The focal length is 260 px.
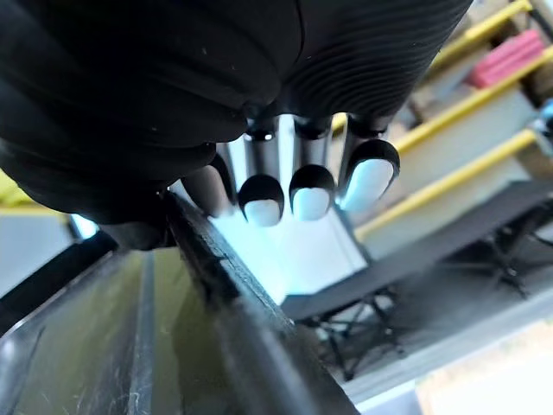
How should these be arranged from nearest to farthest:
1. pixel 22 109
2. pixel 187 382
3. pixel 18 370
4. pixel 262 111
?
pixel 22 109, pixel 187 382, pixel 262 111, pixel 18 370

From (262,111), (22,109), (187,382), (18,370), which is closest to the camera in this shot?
(22,109)

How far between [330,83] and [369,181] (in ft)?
0.160

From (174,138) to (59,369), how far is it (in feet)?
0.466

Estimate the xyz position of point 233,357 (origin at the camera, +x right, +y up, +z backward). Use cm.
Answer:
(-0.9, -3.3, -6.2)

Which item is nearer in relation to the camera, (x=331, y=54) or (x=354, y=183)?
(x=331, y=54)

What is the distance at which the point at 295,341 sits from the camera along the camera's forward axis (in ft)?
0.225

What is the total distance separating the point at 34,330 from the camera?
0.174 metres

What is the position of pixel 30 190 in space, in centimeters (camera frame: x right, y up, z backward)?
(-6.2, 0.7, -6.8)

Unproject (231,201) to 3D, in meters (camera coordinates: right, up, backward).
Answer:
(-0.018, 0.007, -0.121)

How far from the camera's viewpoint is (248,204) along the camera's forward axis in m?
0.117

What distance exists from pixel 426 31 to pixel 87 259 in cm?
25.5

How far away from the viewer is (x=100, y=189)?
0.223ft

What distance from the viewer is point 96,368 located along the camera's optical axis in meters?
0.101

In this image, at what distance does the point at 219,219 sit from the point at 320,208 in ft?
0.157

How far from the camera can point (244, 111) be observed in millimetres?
70

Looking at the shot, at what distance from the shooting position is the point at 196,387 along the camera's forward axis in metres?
0.066

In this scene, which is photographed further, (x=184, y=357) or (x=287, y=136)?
(x=287, y=136)

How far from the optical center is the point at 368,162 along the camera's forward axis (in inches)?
4.11

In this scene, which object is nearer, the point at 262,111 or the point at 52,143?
the point at 52,143

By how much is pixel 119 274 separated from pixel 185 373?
0.099 m

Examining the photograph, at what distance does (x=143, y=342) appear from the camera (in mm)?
87
